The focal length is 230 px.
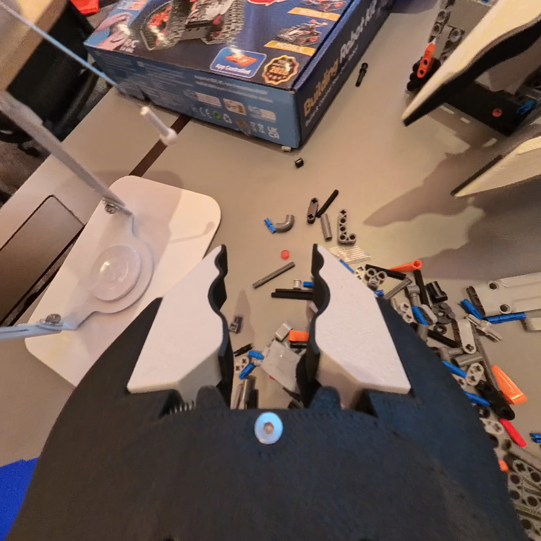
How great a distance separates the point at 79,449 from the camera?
4.9 centimetres

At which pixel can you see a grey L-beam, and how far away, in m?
[345,230], 0.200 m

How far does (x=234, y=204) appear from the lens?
24.2 centimetres

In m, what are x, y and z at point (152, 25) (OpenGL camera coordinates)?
(-0.136, 0.283, -0.262)

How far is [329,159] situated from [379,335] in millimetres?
207

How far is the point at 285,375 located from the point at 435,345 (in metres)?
0.113

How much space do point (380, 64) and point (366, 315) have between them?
30.6 cm

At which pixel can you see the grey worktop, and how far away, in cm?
[380, 164], 21.7 cm

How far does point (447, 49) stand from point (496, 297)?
0.661 ft

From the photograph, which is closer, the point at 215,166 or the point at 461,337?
the point at 461,337

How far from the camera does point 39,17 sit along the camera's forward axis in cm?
11.3

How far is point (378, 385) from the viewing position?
0.061m

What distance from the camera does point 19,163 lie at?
1.627m

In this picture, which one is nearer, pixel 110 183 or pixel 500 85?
pixel 500 85

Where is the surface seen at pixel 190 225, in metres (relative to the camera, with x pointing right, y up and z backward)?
(-0.085, 0.048, -0.243)

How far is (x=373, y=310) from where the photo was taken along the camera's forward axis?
0.278 ft

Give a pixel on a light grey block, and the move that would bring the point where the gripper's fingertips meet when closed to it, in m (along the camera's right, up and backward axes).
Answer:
(278,360), offset (0.006, -0.085, -0.023)

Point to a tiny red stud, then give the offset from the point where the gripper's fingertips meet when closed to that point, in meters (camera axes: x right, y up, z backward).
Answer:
[285,254], offset (0.013, 0.000, -0.058)

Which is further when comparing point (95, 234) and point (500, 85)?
point (95, 234)

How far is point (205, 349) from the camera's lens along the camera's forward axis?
0.071m

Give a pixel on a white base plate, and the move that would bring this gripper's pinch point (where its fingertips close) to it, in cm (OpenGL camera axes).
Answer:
[187, 204], offset (-9.2, 5.7, -9.9)

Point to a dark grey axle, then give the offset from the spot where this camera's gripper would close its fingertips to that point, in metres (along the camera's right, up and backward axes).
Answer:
(273, 274), offset (0.003, -0.019, -0.054)

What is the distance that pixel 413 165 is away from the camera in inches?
8.24
